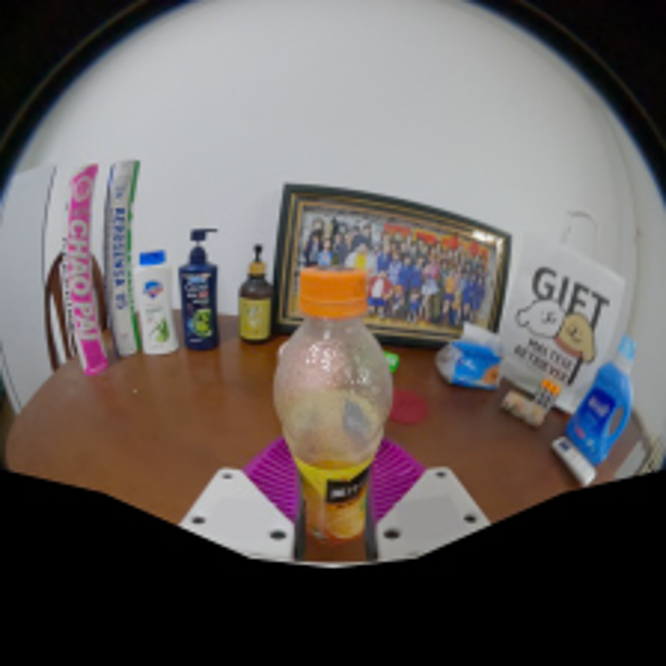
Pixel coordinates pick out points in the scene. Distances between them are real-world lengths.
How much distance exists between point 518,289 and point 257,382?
0.604 m

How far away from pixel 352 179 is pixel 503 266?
1.560 ft

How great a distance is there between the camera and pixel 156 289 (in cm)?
39.5

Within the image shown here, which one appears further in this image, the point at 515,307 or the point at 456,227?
the point at 456,227

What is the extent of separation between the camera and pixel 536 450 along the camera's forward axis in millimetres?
303

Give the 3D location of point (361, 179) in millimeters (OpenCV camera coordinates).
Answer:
(68, -386, 578)

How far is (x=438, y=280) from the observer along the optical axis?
1.998ft

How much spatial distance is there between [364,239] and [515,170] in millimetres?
589

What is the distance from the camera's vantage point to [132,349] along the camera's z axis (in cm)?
41.7

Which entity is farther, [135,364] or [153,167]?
[153,167]

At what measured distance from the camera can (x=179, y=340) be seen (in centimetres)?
51.0

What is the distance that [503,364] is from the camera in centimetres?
54.5

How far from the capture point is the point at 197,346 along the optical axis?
0.479m

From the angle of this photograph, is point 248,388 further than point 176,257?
No

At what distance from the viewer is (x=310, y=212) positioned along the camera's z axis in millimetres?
557

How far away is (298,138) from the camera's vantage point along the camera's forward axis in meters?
0.526

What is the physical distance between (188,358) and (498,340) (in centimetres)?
64.2

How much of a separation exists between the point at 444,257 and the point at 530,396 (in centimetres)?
41.2

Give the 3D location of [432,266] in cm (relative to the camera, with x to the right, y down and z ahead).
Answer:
(24.3, -16.3, 60.0)

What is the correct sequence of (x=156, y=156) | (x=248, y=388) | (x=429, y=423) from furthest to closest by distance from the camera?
(x=156, y=156), (x=248, y=388), (x=429, y=423)

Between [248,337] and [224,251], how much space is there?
0.268 meters

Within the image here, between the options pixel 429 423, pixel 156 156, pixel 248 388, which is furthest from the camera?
pixel 156 156

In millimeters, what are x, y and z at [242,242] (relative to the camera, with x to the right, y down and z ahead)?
(-241, -233, 622)
